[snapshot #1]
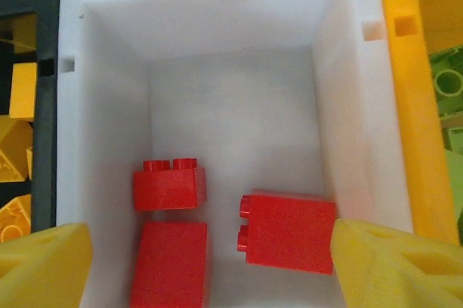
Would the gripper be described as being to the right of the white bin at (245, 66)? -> No.
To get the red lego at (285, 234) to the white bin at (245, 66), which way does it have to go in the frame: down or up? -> Up.
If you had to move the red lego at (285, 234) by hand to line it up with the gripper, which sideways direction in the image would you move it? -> Left.
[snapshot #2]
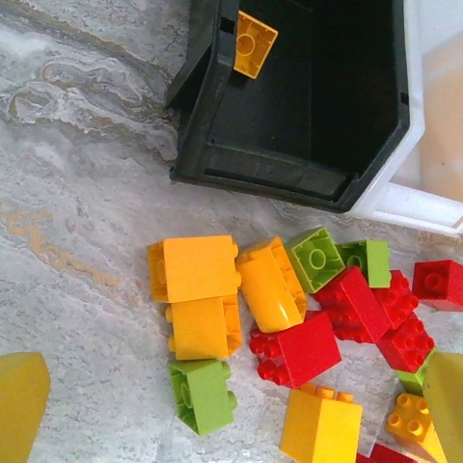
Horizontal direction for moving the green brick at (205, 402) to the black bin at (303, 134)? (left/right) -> Right.
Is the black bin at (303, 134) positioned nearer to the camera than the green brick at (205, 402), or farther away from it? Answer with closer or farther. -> Farther.
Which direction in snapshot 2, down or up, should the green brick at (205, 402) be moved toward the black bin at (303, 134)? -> Up.
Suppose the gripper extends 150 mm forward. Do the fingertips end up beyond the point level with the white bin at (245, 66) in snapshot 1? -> Yes.
